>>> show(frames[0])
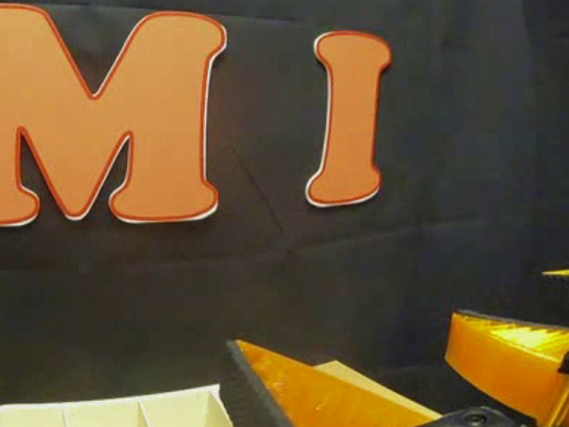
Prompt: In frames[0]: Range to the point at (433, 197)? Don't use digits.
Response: Ninety-three centimetres.

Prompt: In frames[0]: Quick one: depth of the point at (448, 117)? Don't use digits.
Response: Ninety-one centimetres.

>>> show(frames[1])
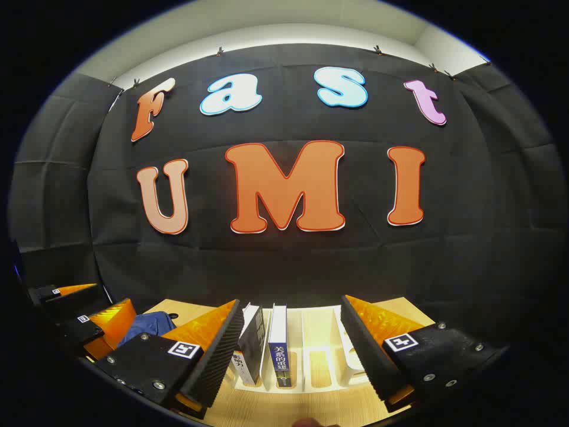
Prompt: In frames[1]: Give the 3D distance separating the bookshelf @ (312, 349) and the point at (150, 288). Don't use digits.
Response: Seventy-four centimetres.

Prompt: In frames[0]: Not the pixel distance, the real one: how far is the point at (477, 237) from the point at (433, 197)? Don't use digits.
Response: Twenty-two centimetres.

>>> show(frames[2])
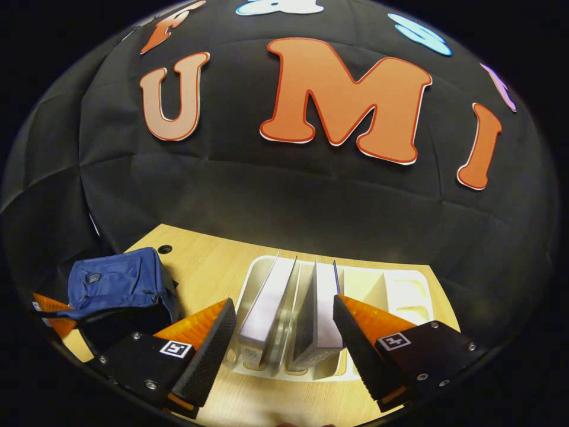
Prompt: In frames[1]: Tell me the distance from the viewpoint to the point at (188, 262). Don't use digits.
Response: Sixty-six centimetres.

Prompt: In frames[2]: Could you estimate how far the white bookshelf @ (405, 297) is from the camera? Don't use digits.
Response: Twenty-seven centimetres.

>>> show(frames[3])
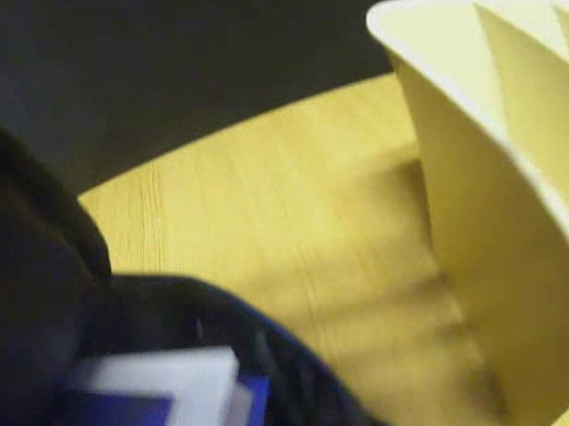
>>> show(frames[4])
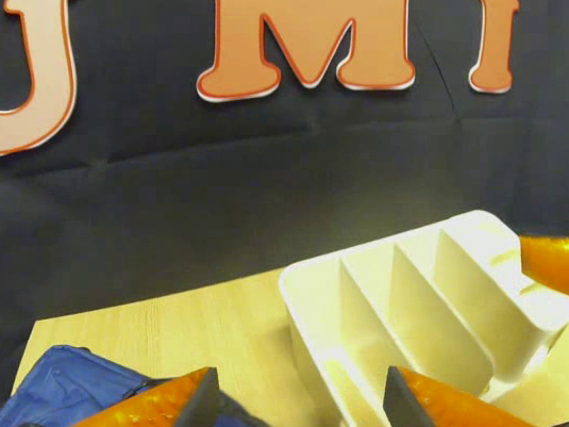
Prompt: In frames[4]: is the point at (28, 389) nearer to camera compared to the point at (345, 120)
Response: Yes.

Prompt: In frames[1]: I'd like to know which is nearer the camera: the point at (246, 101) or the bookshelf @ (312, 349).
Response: The bookshelf @ (312, 349).

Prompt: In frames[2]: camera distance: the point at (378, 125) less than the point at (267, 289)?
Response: No.

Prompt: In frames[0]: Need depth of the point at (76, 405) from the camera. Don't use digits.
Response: Forty-five centimetres.

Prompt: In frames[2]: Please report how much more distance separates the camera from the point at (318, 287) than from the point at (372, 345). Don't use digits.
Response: Sixteen centimetres.

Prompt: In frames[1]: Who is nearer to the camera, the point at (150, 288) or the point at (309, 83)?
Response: The point at (309, 83).

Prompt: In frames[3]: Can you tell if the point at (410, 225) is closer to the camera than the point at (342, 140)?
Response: Yes.

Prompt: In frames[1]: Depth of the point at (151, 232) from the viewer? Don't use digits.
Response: Sixty-five centimetres.

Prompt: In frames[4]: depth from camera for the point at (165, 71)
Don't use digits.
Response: Forty-one centimetres.

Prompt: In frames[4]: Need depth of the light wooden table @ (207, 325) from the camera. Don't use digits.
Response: Fifty-six centimetres.

